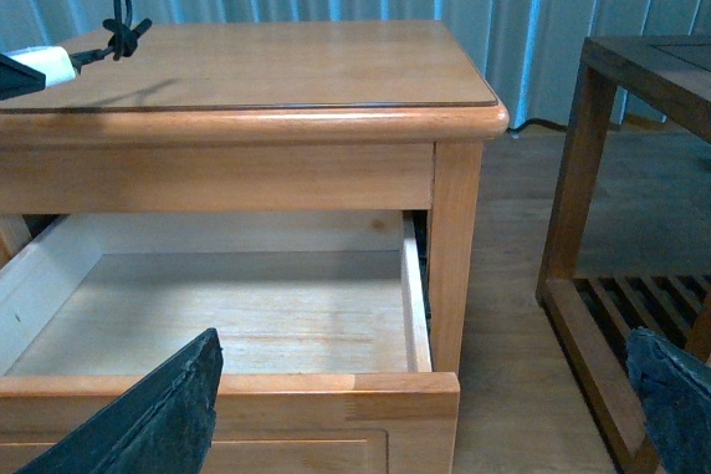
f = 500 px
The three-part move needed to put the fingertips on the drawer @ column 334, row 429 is 31 mm left, 163 mm down and 106 mm forward.
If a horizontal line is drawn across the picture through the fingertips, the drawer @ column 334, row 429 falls below it.
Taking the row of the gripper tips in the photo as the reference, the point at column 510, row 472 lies below it.
